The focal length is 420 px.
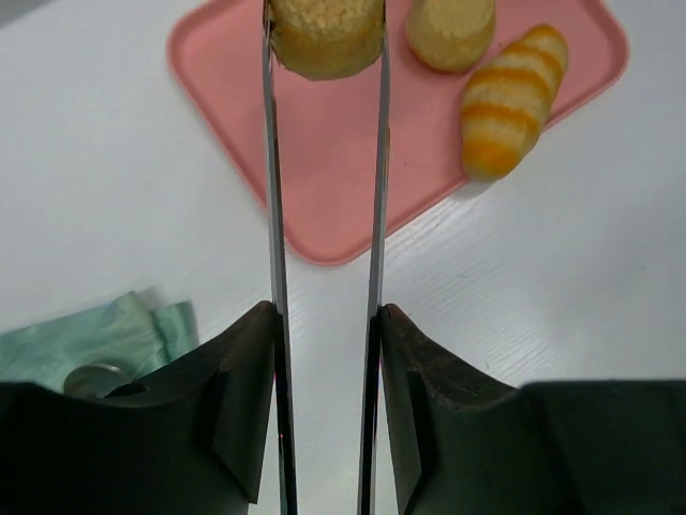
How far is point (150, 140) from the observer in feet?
1.022

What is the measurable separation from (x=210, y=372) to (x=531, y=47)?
12.22 inches

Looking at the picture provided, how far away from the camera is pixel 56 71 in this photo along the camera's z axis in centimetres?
31.4

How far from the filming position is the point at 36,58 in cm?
31.4

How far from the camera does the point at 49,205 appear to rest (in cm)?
30.5

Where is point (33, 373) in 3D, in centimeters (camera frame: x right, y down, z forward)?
(-21.1, 7.5, 28.1)

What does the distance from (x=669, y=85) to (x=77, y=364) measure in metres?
0.486

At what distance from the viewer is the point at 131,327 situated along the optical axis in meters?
0.280

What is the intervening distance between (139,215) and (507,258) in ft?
0.899

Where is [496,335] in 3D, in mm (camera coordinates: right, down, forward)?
(111, 53, 308)

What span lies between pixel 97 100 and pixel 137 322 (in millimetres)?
172

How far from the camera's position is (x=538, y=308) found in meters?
0.311

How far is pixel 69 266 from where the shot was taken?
0.301m

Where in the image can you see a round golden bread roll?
(327, 32)

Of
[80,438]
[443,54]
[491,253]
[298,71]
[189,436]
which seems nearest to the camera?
[80,438]

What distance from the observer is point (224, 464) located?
8.2 cm

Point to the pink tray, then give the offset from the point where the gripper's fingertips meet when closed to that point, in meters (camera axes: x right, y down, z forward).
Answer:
(323, 161), offset (-0.011, -0.092, 0.163)

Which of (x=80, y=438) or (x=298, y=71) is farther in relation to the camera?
(x=298, y=71)

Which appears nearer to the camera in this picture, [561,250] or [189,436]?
[189,436]
